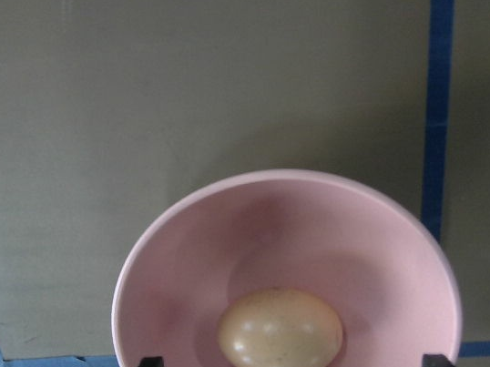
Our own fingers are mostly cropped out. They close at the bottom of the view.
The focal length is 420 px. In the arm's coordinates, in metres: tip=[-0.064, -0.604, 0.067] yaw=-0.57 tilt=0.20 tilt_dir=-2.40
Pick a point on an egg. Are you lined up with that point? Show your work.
Egg: at (280, 333)
Spot straight below the gripper: (288, 323)
Offset right in the picture ≈ -0.004 m
Offset up in the picture ≈ -0.005 m
Picture right, in the arm's axes = (cos(yaw), sin(yaw)) = (cos(-0.57), sin(-0.57)) = (0.842, -0.540)
Picture up, in the arm's axes = (-sin(yaw), cos(yaw)) = (0.540, 0.842)
Move = offset right · picture right + offset up · picture up = -0.004 · (0.842, -0.540) + (-0.005) · (0.540, 0.842) = (-0.006, -0.002) m
New position = tip + move = (-0.064, -0.604) + (-0.006, -0.002) = (-0.070, -0.606) m
Distance to move = √((-0.006)² + (-0.002)²) = 0.006 m
Lined up (within 0.02 m)? 0.006 < 0.02, so yes
